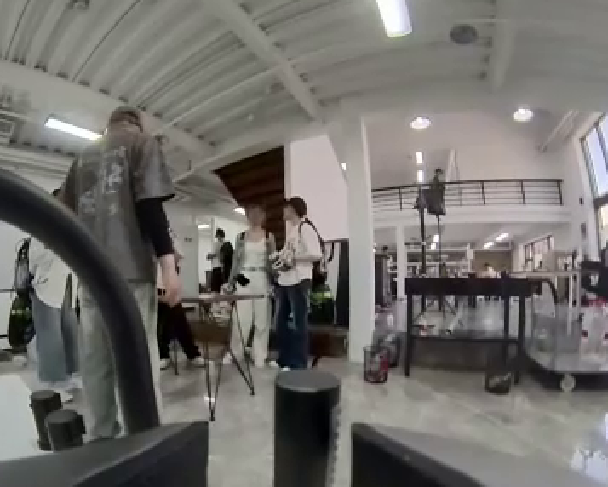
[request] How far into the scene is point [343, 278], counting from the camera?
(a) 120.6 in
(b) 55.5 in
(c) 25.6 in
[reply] (a) 120.6 in
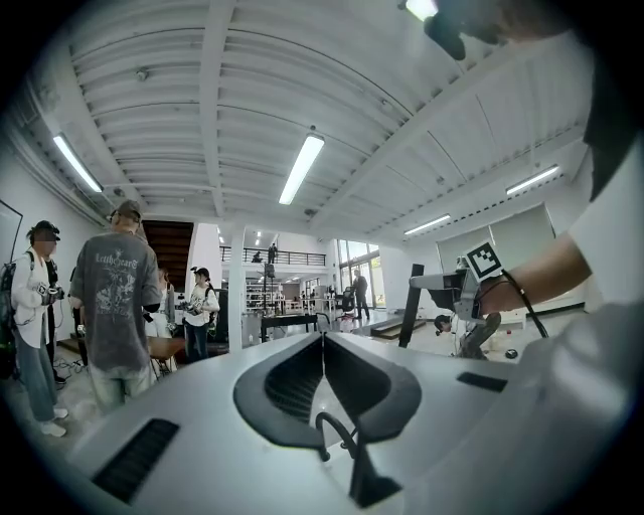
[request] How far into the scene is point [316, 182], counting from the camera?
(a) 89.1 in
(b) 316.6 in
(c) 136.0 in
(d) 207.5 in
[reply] (a) 89.1 in
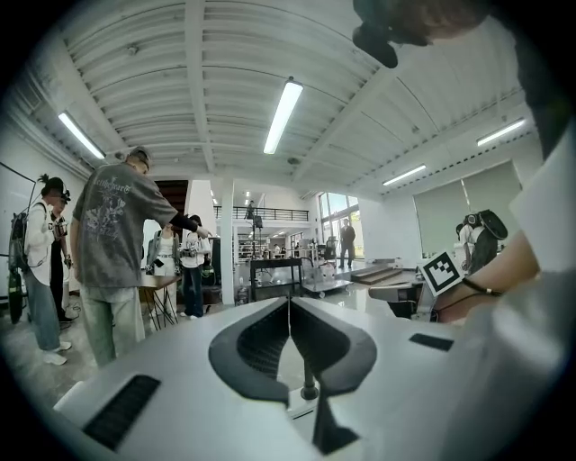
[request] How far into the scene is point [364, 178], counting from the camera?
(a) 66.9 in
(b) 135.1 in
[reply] (b) 135.1 in
